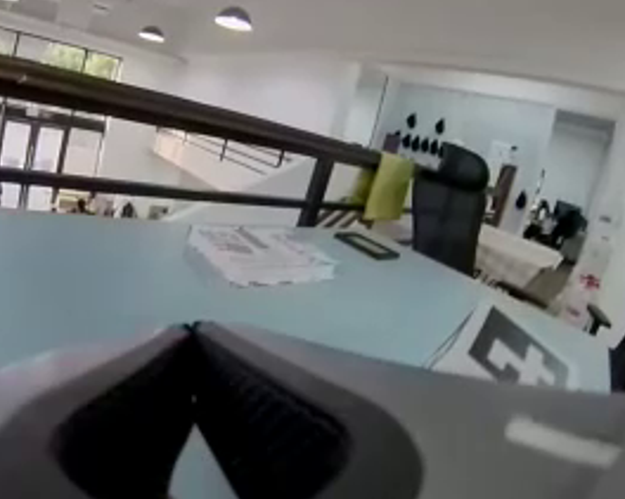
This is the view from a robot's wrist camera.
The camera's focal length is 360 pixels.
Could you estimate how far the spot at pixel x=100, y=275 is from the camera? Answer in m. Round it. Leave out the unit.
0.4
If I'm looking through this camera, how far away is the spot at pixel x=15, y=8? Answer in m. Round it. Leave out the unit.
3.3
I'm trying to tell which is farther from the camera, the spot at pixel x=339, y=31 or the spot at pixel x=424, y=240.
spot at pixel x=339, y=31
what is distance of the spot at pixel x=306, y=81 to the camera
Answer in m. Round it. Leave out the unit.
5.0
